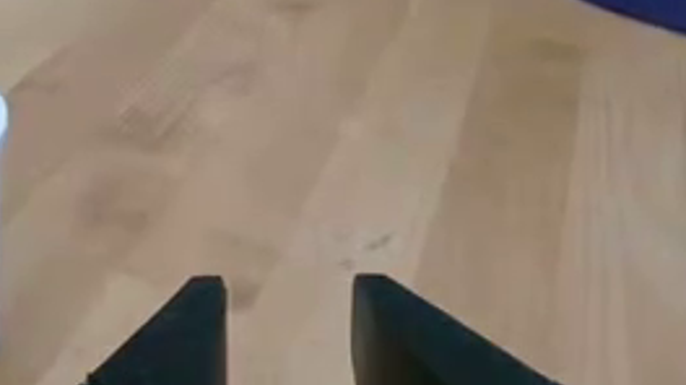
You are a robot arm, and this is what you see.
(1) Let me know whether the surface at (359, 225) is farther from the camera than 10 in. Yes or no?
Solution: yes
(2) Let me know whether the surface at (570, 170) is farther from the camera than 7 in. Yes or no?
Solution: yes
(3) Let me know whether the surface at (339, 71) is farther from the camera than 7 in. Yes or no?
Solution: yes
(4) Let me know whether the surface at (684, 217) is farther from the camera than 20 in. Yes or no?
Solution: no
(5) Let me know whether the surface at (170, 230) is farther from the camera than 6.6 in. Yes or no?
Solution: yes
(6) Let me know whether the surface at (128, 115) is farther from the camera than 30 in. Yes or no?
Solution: no
